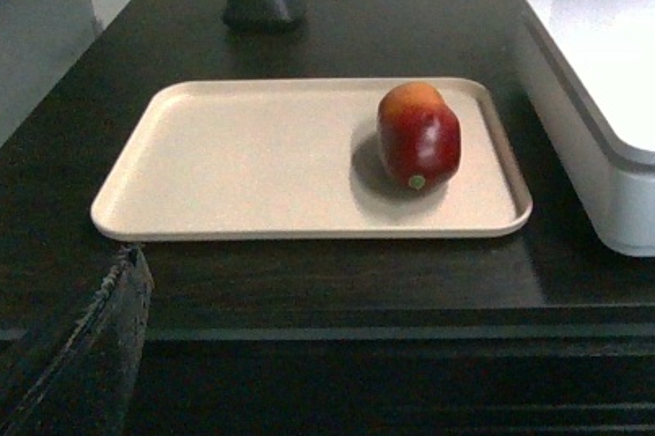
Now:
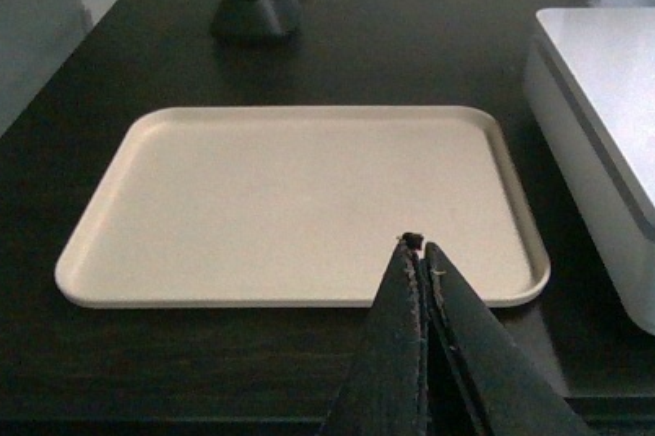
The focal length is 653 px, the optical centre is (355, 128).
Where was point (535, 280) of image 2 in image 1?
[518, 214]
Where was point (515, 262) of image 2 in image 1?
[501, 201]
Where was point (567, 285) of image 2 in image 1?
[549, 220]
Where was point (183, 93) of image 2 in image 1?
[199, 71]
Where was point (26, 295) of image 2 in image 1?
[65, 232]
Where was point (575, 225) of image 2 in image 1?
[557, 172]
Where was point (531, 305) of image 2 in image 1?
[515, 235]
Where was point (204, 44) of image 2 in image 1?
[217, 30]
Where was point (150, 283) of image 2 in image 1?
[175, 222]
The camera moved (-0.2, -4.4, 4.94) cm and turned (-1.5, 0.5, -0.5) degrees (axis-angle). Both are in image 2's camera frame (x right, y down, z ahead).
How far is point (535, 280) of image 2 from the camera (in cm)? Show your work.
In image 1: (518, 214)
Lens distortion: small
Corrected for the turn = (518, 214) rotated by (1.5, -0.5, 0.5) degrees = (511, 198)
Disparity in y = 198 - 280 = -82 px
Pixels from centre = 198 - 128 = 70 px
Depth = (focal length * move down - pixels from centre * move ahead) / disparity = (653 * (-4.4) - 70 * 4.94) / (-82) = (-2873.2 - 345.8) / (-82) = -3219 / (-82) = 39.3 cm
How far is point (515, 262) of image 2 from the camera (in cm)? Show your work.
In image 1: (501, 201)
Lens distortion: small
Corrected for the turn = (501, 201) rotated by (1.5, -0.5, 0.5) degrees = (494, 185)
Disparity in y = 185 - 262 = -77 px
Pixels from centre = 185 - 128 = 57 px
Depth = (focal length * move down - pixels from centre * move ahead) / disparity = (653 * (-4.4) - 57 * 4.94) / (-77) = (-2873.2 - 281.58) / (-77) = -3154.78 / (-77) = 41.0 cm
